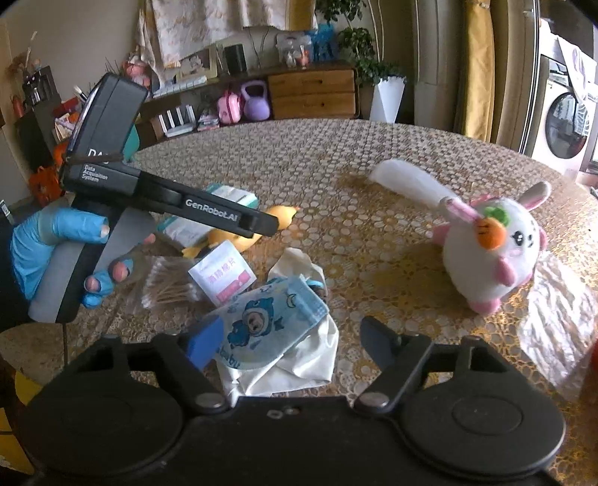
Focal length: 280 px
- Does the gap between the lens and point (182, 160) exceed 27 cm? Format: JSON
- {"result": true}
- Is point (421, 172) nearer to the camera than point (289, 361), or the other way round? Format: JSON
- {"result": "point (289, 361)"}
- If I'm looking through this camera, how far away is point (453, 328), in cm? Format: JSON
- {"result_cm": 21.4}
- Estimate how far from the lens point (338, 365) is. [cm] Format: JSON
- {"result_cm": 20.8}
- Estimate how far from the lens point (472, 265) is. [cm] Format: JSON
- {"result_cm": 19.6}
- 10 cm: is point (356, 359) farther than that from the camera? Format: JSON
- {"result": true}
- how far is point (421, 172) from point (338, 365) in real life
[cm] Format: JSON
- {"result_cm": 28.8}
